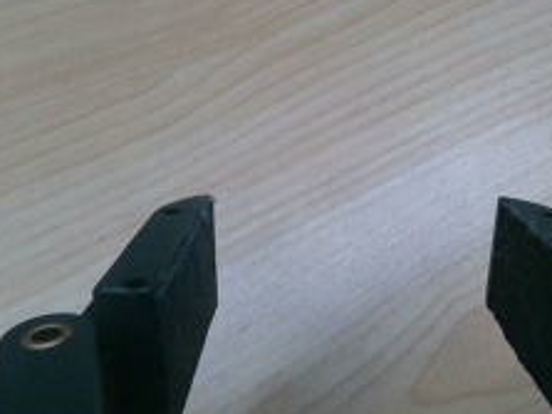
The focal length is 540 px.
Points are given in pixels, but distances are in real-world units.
pixel (206, 179) to pixel (303, 400) dist: 2.8 in.
further back: pixel (298, 311) or pixel (206, 179): Pixel (206, 179).
distance from camera to pixel (441, 261): 5.6 in.
pixel (303, 400) or pixel (82, 271) nearer camera: Pixel (303, 400).
pixel (298, 311) ↔ pixel (478, 53) distance: 4.4 in.
lens-to-pixel (478, 53) distance: 7.2 in.
straight-line distance pixel (441, 261) to pixel (82, 271): 3.8 in.
